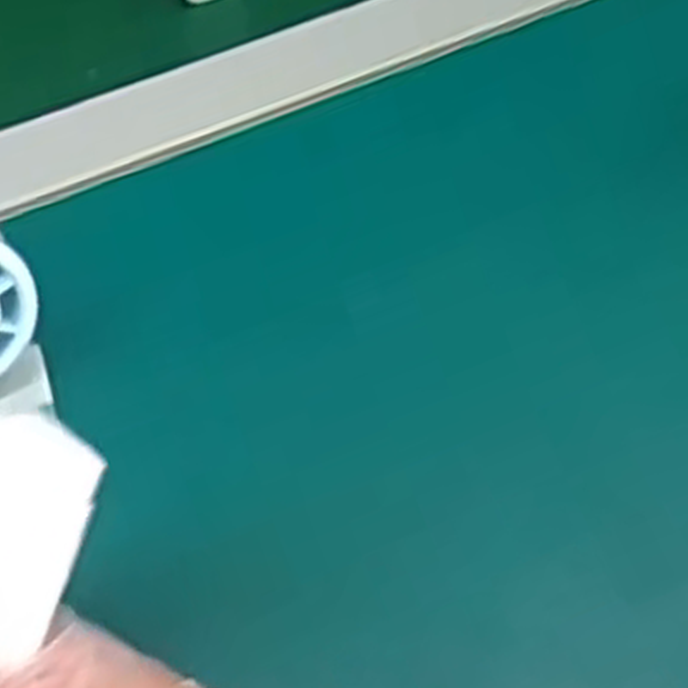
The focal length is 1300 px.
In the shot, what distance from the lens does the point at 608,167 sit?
101.9 cm

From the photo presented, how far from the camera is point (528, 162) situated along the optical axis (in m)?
1.078

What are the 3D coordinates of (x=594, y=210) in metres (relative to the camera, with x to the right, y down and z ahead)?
(0.197, -0.108, 1.063)

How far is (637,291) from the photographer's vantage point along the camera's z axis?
1.091 m

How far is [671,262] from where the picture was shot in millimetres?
1044

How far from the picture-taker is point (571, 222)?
1.093m

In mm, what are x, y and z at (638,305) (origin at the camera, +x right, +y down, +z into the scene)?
(236, -33, 1091)

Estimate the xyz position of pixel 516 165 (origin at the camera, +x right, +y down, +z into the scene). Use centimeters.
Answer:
(14.1, -14.8, 109.0)

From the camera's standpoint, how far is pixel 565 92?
1.007 m

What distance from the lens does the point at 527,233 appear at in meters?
1.139

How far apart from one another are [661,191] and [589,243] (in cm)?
11.2

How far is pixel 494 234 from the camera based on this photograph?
1164 millimetres

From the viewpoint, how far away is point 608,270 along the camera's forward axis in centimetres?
110.6
